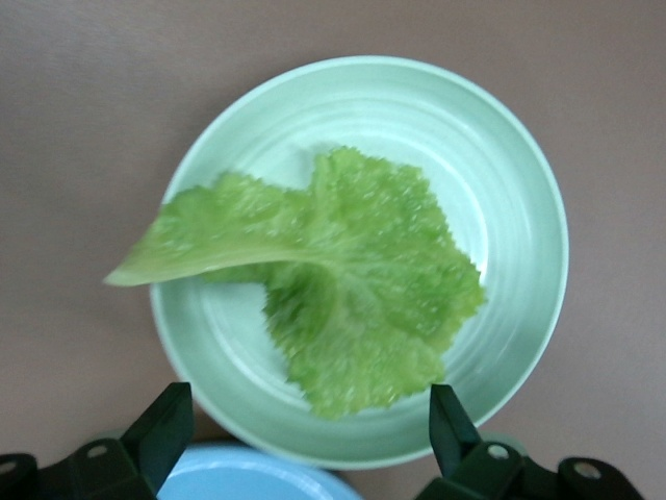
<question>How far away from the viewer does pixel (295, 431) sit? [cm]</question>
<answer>20.9</answer>
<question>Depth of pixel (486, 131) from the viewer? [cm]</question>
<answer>18.9</answer>
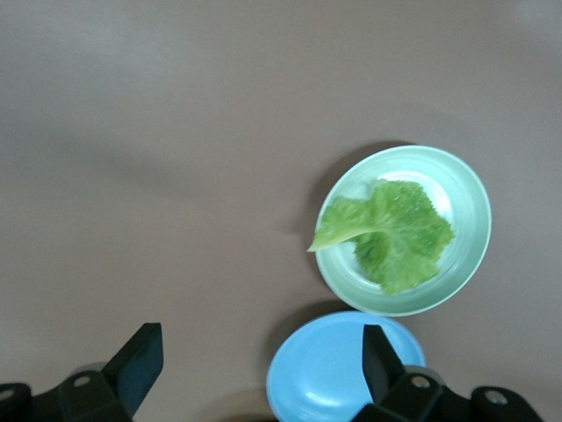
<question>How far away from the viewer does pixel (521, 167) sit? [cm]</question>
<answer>39.1</answer>
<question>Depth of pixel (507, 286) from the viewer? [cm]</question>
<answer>43.0</answer>
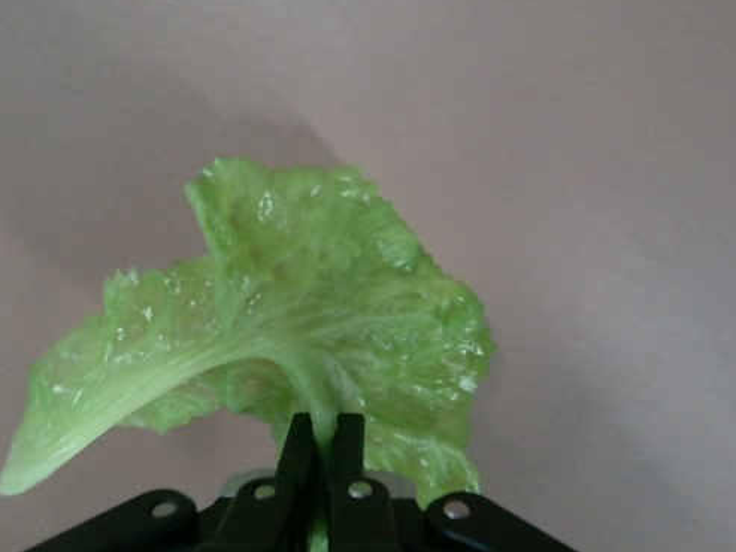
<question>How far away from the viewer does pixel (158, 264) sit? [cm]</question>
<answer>23.7</answer>
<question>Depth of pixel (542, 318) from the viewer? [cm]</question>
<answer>23.9</answer>
